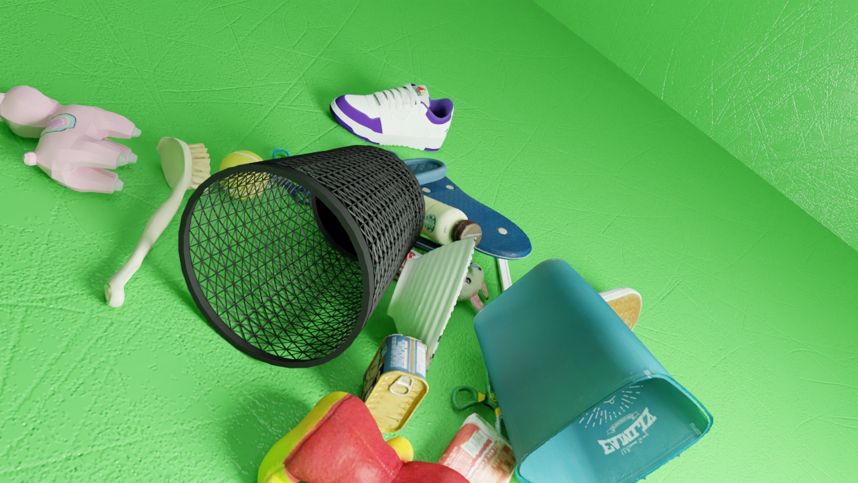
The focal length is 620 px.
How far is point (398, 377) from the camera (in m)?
0.638
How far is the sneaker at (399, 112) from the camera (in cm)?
113.2
